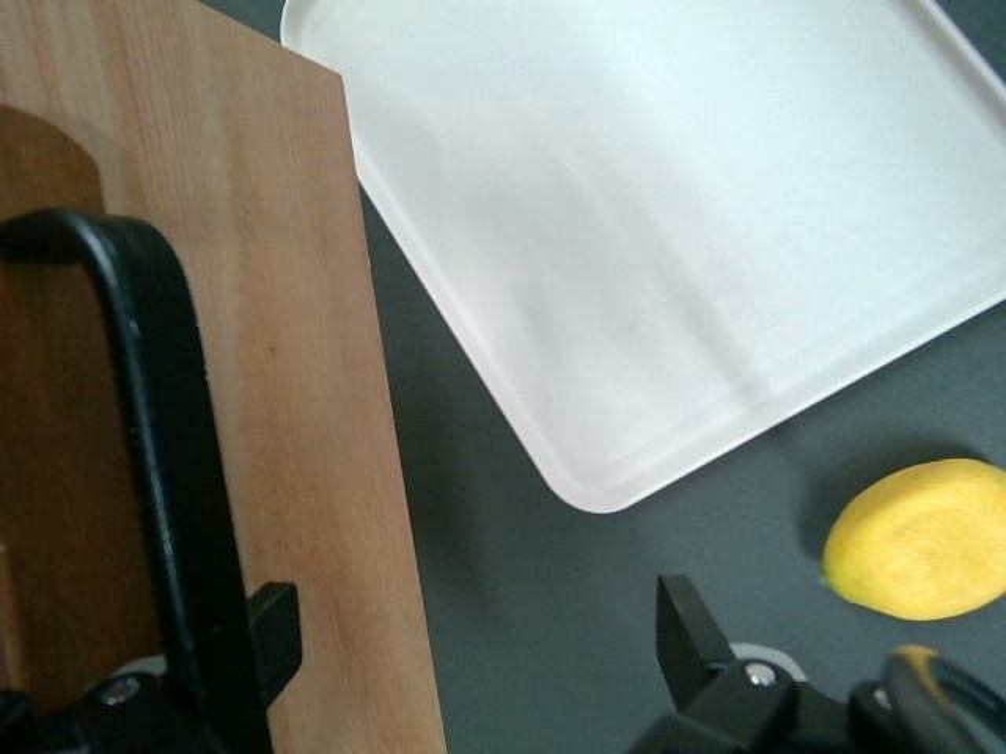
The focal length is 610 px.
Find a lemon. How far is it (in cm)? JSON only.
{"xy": [921, 539], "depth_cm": 24.6}
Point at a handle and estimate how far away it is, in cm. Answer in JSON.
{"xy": [157, 456], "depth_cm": 9.6}
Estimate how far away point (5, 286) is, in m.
0.114
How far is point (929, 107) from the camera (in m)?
0.258
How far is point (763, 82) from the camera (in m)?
0.284
